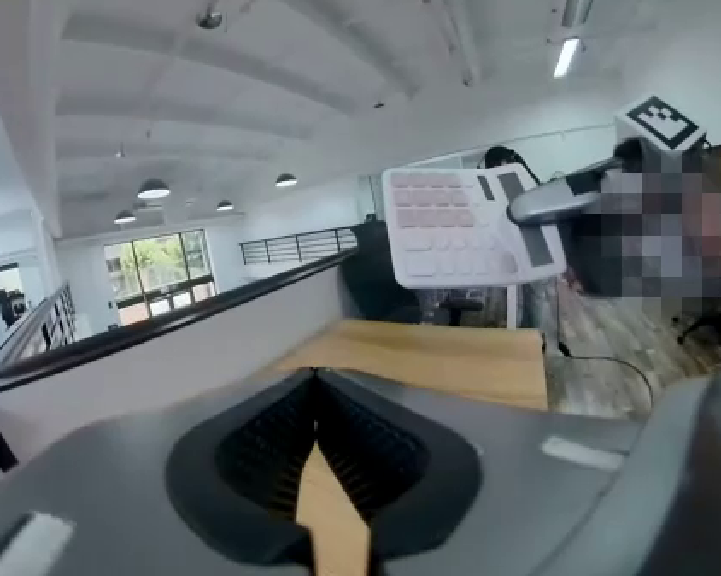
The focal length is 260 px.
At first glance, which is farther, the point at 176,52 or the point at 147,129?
the point at 147,129

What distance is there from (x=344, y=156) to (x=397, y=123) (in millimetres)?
1389

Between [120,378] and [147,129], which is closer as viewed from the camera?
[120,378]

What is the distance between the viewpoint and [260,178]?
19.681ft

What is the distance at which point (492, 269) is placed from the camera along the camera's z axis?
0.196 metres

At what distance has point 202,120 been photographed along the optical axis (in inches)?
131.03

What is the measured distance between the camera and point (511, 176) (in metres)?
0.234

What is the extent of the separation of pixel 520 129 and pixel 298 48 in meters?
4.188

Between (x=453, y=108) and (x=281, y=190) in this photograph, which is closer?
(x=453, y=108)

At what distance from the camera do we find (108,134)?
2.548m

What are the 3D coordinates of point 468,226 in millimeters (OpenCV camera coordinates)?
(92, -49, 208)

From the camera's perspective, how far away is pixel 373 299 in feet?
4.380

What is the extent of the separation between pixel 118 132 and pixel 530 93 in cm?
744.9

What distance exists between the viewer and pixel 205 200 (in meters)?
5.670

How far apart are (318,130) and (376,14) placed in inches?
134.98

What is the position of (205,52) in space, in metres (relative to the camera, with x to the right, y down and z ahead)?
(-1.855, -2.936, 2.043)

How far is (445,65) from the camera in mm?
3546

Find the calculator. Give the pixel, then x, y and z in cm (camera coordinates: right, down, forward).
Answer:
(458, 224), at (8.3, -5.1, 20.8)
